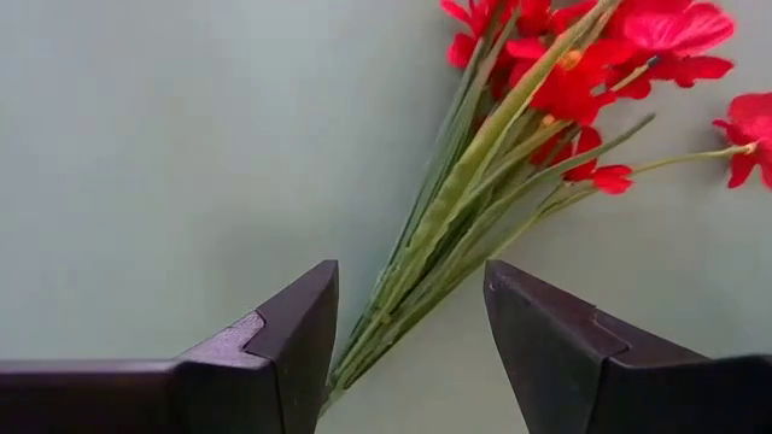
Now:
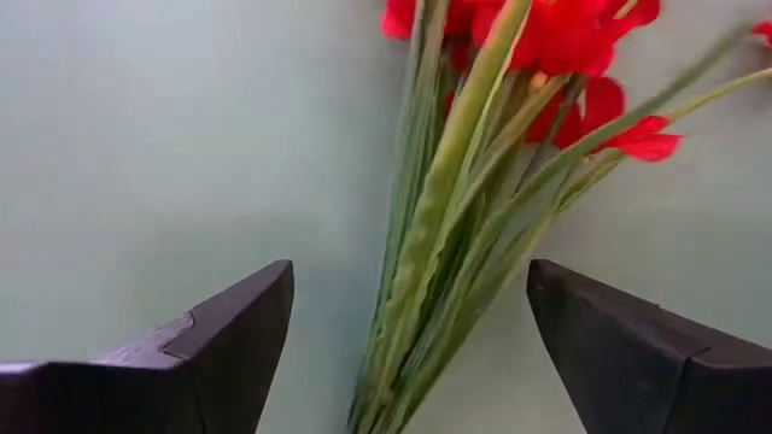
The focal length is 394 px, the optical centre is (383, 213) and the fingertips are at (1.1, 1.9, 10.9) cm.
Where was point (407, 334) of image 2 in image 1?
[413, 275]
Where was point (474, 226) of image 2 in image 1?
[477, 210]
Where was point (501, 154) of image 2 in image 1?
[511, 164]
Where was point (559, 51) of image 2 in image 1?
[566, 103]
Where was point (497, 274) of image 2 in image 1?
[484, 251]
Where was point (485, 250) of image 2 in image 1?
[480, 230]
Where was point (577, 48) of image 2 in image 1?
[578, 104]
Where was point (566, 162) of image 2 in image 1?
[552, 174]
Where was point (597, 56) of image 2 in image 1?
[592, 113]
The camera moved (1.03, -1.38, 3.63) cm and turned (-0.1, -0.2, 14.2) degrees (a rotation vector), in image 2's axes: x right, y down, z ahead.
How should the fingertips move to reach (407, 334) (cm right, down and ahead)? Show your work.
Match in image 1: (413, 275)
Lens distortion: small
With the camera's turn undone = (413, 275) rotated by (0.1, 0.2, -14.2) degrees = (429, 265)
Parallax in y = 265 − 334 = -69 px
Pixels from centre = 265 − 213 = 52 px
Depth = (focal length × move down − pixels from centre × move ahead) / parallax = (394 × (-1.38) − 52 × 3.63) / (-69) = (-543.72 − 188.76) / (-69) = -732.48 / (-69) = 10.6 cm
Right of the camera = (x − centre x) × depth / focal length = (407 − 383) × 10.6 / 394 = 0.6 cm
Down from the camera = (y − centre y) × depth / focal length = (334 − 213) × 10.6 / 394 = 3.3 cm
Offset = (right, down, depth) − fingertips = (0.6, 3.3, 10.6) − (1.1, 1.9, 10.9) = (-0.5, 1.4, -0.3) cm
Between the fingers? maybe
